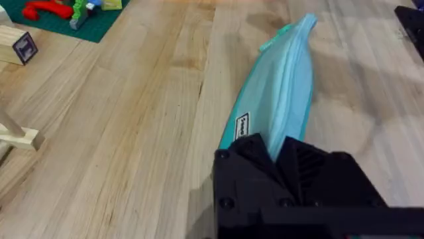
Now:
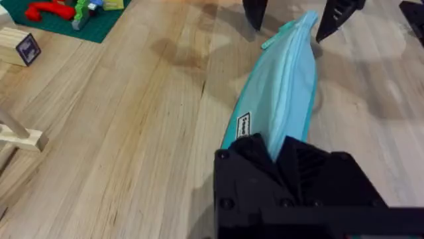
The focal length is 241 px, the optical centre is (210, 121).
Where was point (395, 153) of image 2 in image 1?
[390, 155]
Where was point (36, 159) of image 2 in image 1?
[31, 158]
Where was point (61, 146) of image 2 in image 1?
[57, 145]
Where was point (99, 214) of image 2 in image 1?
[95, 214]
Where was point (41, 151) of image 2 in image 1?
[36, 150]
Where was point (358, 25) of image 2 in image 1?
[354, 29]
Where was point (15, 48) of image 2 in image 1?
[12, 47]
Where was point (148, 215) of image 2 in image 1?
[144, 215]
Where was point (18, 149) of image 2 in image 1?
[13, 147]
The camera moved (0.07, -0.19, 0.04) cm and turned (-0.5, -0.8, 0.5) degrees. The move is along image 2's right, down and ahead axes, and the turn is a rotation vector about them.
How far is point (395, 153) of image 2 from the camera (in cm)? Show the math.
Same point in image 1: (390, 155)
Lens distortion: small
Without the rotation = (390, 155) rotated by (0.5, 0.8, -0.5) degrees = (395, 152)
Disparity in y = 152 − 153 = -1 px, too small to triangulate
Estimated depth ≈ 29.3 cm
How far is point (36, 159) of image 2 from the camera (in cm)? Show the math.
Same point in image 1: (31, 158)
Lens distortion: small
Without the rotation = (31, 158) rotated by (0.5, 0.8, -0.5) degrees = (37, 157)
Disparity in y = 157 − 159 = -2 px, too small to triangulate
Estimated depth ≈ 23.0 cm
